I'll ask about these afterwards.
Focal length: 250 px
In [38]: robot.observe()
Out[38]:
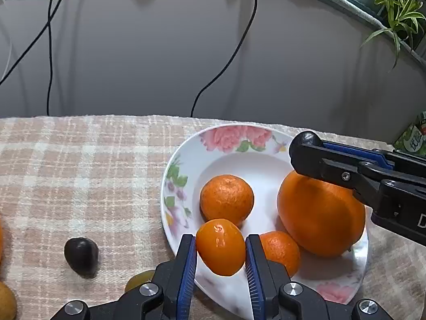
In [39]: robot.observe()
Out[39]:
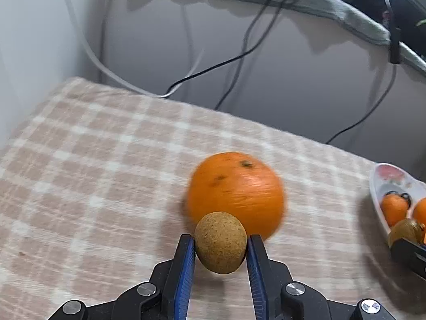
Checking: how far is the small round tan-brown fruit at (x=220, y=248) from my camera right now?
110 millimeters.
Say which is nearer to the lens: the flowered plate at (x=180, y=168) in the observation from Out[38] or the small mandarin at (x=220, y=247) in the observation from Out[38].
The small mandarin.
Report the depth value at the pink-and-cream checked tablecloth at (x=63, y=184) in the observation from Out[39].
171 millimeters.
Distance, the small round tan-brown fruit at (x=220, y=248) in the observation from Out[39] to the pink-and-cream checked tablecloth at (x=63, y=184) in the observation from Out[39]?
143 millimeters.
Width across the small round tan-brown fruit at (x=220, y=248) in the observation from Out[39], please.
25 millimeters.
